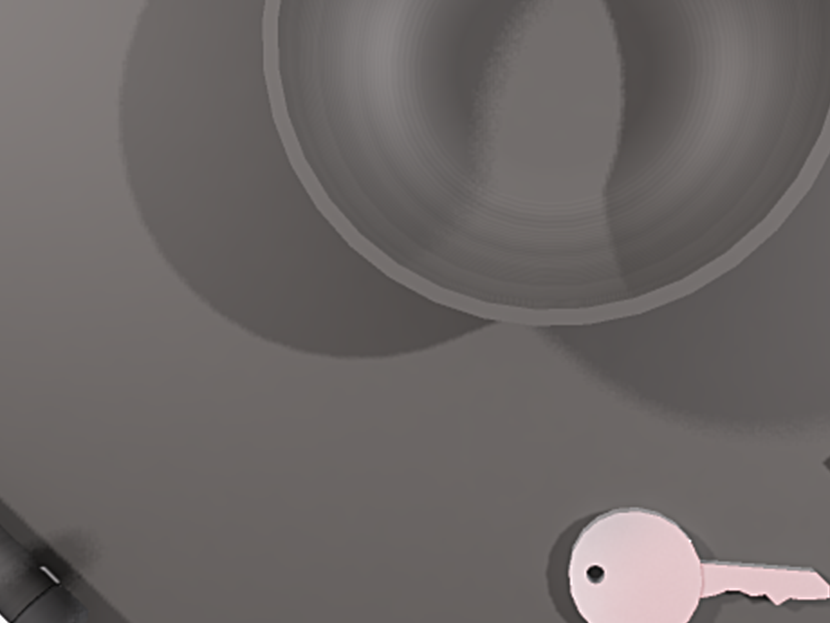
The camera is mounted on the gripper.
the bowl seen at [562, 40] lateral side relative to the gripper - Right.
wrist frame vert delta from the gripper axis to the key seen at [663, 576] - Down by 6.5 centimeters.
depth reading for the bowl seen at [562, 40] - 18.5 centimeters.
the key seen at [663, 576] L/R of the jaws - Right.
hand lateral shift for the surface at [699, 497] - Right by 5.5 centimeters.
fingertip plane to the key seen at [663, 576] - 8.0 centimeters.
